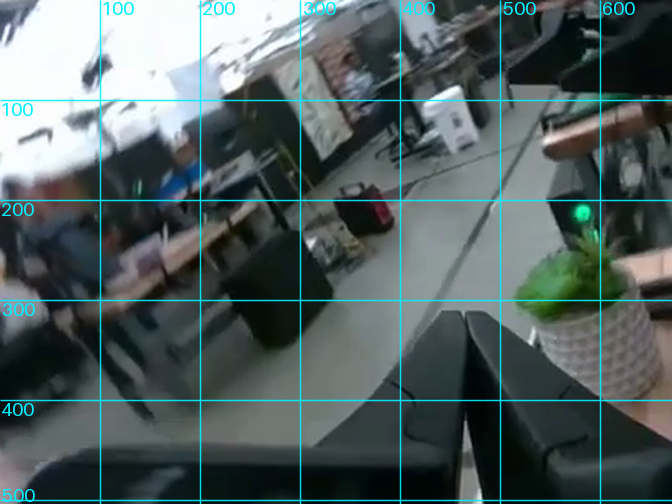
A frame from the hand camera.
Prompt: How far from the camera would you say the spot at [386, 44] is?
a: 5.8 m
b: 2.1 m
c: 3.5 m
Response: a

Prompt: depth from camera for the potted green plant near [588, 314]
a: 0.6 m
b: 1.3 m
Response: a

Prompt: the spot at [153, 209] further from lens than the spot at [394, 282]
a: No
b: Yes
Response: b

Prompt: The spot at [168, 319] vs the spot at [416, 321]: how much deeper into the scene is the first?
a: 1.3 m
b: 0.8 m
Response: b

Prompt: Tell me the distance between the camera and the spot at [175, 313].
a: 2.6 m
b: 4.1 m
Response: b

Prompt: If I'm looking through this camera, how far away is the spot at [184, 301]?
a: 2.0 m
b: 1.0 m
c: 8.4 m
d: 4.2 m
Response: d

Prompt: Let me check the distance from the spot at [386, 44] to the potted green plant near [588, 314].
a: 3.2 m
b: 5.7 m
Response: b

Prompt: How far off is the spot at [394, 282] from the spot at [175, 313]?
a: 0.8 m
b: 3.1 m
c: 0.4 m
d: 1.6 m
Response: d

